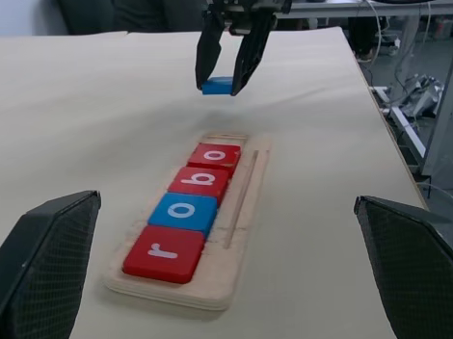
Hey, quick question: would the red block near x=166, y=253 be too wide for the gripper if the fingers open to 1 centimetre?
Yep.

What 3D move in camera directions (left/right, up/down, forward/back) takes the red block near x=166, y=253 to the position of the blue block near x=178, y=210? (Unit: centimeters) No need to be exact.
0 centimetres to the right, 2 centimetres up and 3 centimetres forward.

